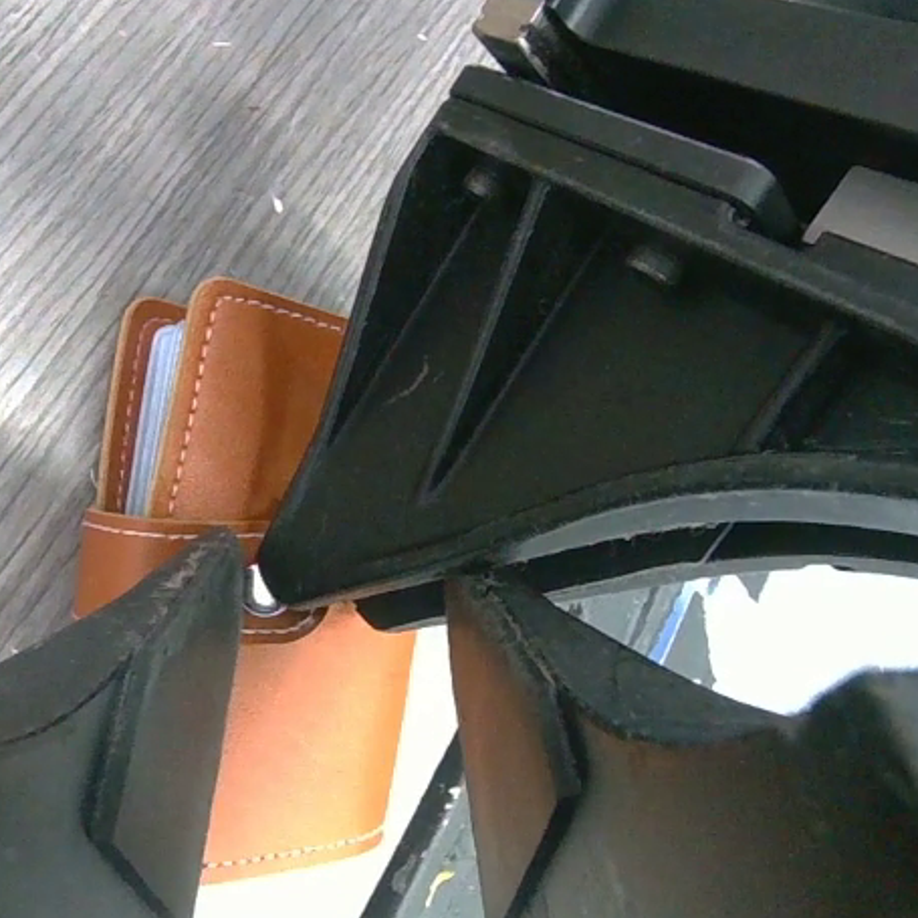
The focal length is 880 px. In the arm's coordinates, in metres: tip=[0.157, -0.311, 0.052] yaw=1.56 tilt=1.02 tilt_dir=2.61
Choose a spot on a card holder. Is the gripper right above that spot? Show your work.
Card holder: at (319, 668)
Spot straight below the gripper: (216, 526)
Offset right in the picture ~ 0.006 m
Offset up in the picture ~ -0.025 m
Picture right, in the arm's axes = (cos(yaw), sin(yaw)) = (cos(1.56), sin(1.56)) = (0.011, 1.000)
Picture up, in the arm's axes = (-sin(yaw), cos(yaw)) = (-1.000, 0.011)
Move = offset right * picture right + offset up * picture up = 0.006 * (0.011, 1.000) + (-0.025) * (-1.000, 0.011) = (0.025, 0.006) m
Goal = tip + move = (0.157, -0.311) + (0.025, 0.006) = (0.182, -0.305) m
Length of the move = sqrt(0.025**2 + 0.006**2) = 0.026 m
Lined up (within 0.02 m)? 0.026 >= 0.02, so no
